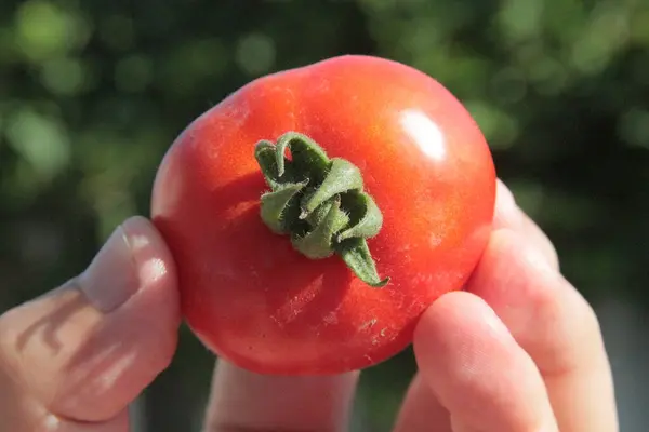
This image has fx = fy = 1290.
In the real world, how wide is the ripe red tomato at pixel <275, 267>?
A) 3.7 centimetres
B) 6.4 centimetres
B
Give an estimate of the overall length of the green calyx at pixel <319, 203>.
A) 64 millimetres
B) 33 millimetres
B
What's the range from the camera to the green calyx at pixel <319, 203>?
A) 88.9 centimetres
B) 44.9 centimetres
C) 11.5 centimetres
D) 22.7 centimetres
D
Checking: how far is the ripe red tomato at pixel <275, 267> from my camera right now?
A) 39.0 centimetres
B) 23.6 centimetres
B
